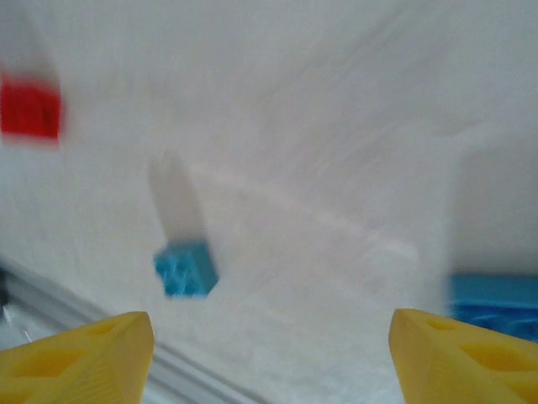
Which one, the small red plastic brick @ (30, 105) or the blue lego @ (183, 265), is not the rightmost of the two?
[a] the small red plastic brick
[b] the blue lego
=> a
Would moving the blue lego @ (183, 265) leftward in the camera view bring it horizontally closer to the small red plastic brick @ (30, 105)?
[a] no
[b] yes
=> b
